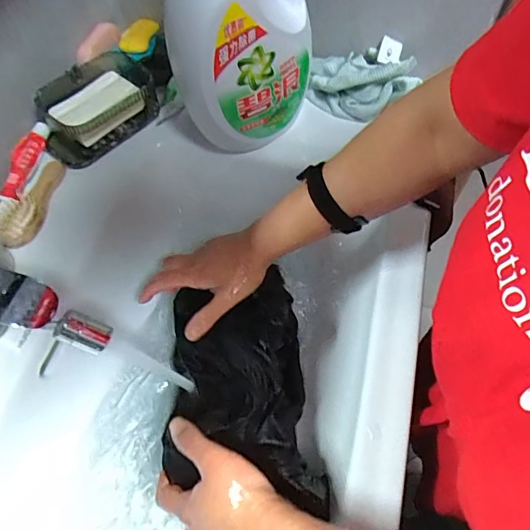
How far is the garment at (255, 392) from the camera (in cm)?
48.7
